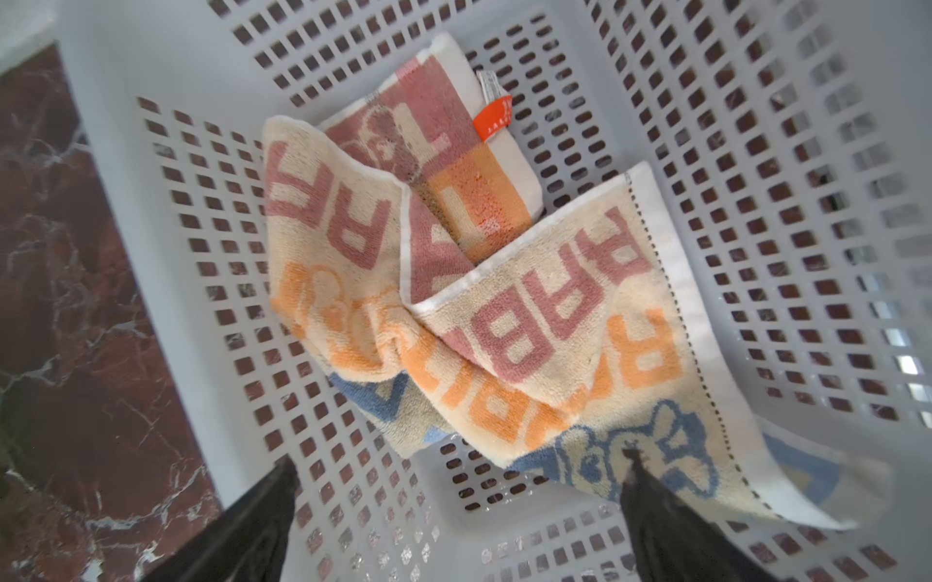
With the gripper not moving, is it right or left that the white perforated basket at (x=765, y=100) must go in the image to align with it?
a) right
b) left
b)
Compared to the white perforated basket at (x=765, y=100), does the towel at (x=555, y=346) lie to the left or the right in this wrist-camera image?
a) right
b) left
b)
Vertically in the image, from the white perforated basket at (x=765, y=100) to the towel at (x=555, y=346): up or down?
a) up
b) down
b)
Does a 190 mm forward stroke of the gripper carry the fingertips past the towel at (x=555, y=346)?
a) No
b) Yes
b)
